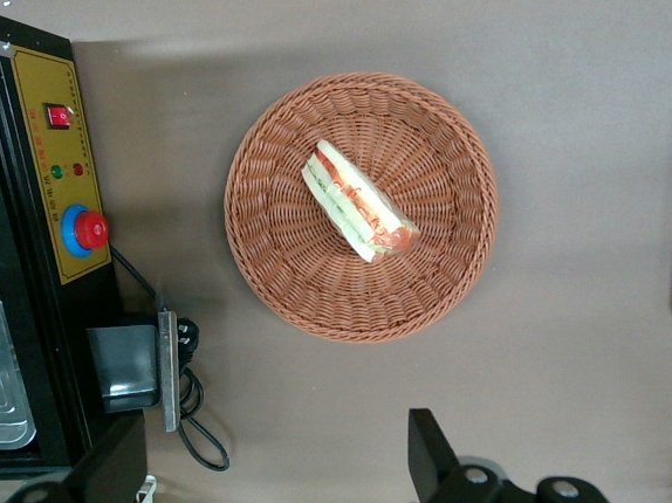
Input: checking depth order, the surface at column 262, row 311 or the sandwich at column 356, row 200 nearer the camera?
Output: The sandwich at column 356, row 200 is closest.
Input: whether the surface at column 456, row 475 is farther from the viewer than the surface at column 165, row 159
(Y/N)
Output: N
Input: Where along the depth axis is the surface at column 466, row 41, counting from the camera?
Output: The camera is 48.9 cm from the surface at column 466, row 41.
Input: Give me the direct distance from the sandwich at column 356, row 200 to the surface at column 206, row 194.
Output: Best guess: 20.8 cm.
